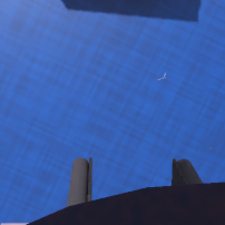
[request] What distance is the spot at pixel (x=49, y=134) from the camera at?
[reply] about 266 millimetres
[request] What's the distance to the spot at pixel (x=10, y=96) from the camera position?
[reply] about 258 millimetres
[request] Depth of the spot at pixel (x=97, y=143) from the viewer?
[reply] about 270 millimetres
[request] What depth would a depth sensor at the camera report for the spot at pixel (x=144, y=47)?
[reply] about 256 millimetres
[request] How far into the scene is the spot at pixel (x=107, y=72), counting from the camera?
[reply] about 258 millimetres
